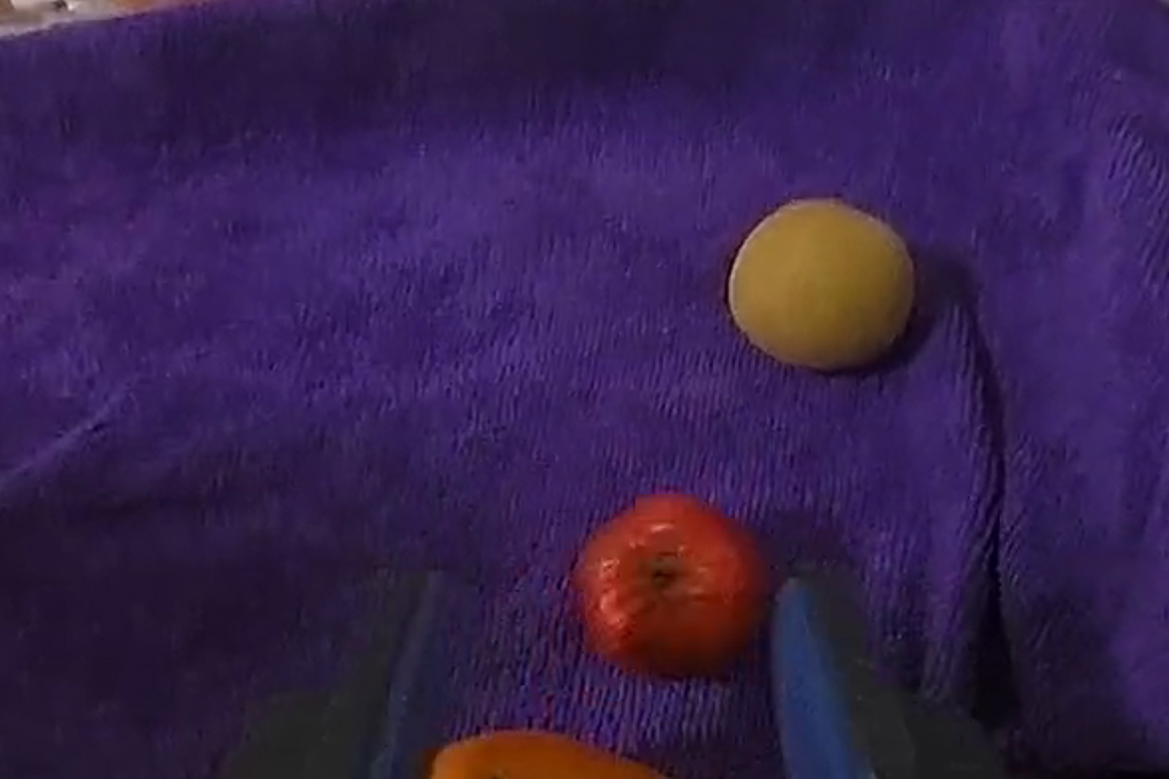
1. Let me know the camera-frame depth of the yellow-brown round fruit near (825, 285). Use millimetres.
roughly 184 millimetres
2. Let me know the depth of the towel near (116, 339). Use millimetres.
roughly 232 millimetres
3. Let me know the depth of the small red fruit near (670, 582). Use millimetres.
roughly 152 millimetres
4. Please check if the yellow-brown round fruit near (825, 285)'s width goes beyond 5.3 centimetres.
no
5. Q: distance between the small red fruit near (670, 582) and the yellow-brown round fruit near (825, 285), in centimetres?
roughly 5.5 centimetres
